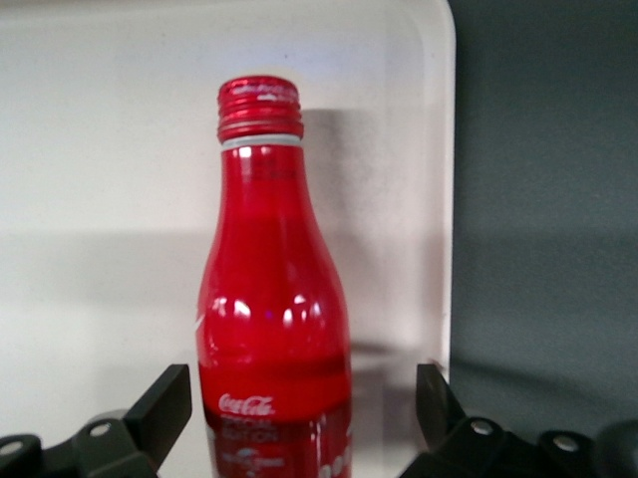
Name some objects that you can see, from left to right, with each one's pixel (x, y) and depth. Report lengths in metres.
- white plastic tray: [110, 181], 0.174 m
- red coca-cola bottle: [272, 333], 0.117 m

